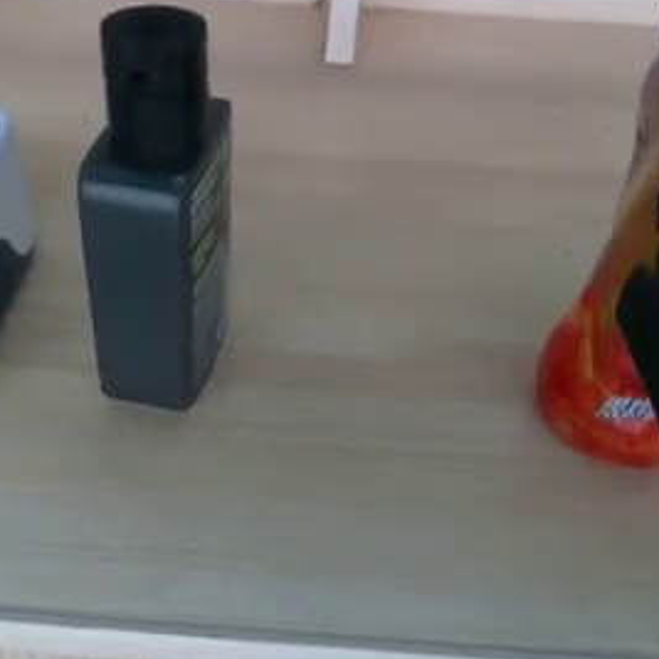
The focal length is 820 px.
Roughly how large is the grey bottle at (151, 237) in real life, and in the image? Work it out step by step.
True size ~ 14.0 cm
Opposite edges: (147, 402), (158, 5)
Size in the image = sqrt((158 - 147)**2 + (402 - 5)**2) = 397 px
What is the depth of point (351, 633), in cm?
25.4
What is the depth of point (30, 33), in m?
0.57
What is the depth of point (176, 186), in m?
0.25
